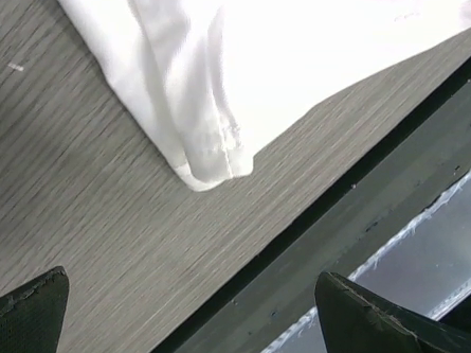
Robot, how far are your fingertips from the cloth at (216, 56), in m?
0.073
